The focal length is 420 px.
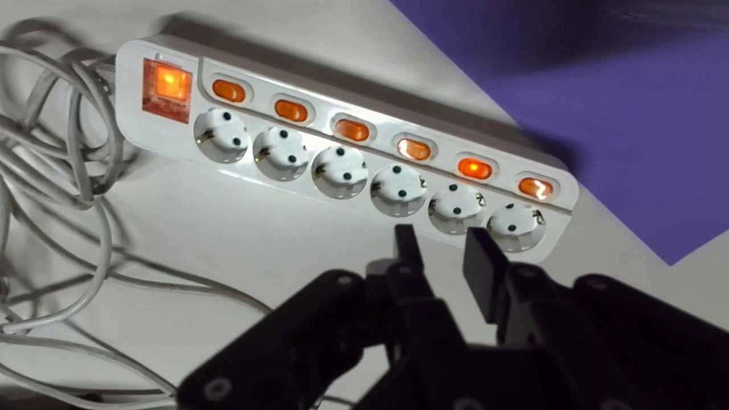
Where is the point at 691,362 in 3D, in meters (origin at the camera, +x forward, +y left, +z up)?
(0.096, -0.075, -0.036)

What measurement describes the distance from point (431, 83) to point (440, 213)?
93mm

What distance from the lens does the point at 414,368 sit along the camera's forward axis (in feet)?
0.282

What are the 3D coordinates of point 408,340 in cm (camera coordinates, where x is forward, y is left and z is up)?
(9.2, -0.9, -3.0)

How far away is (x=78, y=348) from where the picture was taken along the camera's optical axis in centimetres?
43.8

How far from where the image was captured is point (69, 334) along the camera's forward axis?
0.451m

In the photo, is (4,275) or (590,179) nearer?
(590,179)

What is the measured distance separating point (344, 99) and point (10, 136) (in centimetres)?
28.0

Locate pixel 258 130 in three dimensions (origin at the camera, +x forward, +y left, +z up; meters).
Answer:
(0.280, 0.073, 0.052)

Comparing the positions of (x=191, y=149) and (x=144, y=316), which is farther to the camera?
(x=144, y=316)

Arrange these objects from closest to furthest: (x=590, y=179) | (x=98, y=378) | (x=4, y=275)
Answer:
1. (x=590, y=179)
2. (x=4, y=275)
3. (x=98, y=378)

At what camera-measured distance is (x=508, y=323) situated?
4.97 inches

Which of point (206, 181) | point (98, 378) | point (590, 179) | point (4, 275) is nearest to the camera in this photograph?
point (590, 179)

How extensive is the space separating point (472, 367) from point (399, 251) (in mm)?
73

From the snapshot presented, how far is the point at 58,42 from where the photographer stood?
0.310 meters

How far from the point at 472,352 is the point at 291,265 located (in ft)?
0.990

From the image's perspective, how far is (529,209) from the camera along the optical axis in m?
0.292

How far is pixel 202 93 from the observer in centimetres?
27.4

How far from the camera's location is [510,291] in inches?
4.72

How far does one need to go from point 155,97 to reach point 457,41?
0.203m

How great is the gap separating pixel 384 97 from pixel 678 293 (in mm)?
288

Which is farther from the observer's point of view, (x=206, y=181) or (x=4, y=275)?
(x=4, y=275)

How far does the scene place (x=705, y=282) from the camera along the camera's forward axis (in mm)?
335
